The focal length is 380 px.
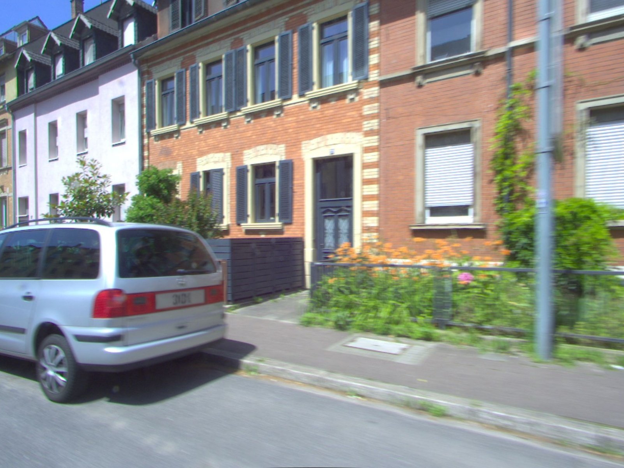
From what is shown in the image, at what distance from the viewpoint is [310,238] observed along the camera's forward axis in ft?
32.3

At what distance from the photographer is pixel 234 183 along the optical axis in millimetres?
11403

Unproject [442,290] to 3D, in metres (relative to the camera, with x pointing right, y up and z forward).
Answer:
(1.98, -0.83, 5.80)

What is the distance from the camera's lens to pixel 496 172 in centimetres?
755

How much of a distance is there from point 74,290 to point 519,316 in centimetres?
550

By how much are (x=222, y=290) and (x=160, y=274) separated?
1.05 m

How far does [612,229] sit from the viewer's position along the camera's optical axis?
643 cm

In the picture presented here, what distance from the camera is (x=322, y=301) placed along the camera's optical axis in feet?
21.5

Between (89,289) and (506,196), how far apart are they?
23.1 ft

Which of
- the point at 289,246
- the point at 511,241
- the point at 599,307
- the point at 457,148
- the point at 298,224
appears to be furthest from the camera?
the point at 298,224

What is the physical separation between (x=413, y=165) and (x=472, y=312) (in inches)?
148

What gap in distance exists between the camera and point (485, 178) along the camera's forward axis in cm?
765

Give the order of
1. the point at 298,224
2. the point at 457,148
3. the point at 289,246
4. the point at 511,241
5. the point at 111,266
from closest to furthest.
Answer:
the point at 111,266 < the point at 511,241 < the point at 457,148 < the point at 289,246 < the point at 298,224

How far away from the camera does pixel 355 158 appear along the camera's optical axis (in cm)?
914

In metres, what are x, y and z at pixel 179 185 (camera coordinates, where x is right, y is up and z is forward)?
(-4.02, 1.41, 11.61)

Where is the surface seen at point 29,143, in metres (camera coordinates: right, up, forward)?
(-13.64, 4.21, 18.55)

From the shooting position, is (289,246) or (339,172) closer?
(289,246)

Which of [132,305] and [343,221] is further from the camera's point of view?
[343,221]

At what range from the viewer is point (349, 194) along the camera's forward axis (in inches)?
457

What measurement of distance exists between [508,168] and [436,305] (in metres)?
3.37

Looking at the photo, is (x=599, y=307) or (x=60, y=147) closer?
(x=599, y=307)

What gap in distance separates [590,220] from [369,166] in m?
4.39

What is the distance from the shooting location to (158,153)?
13363mm
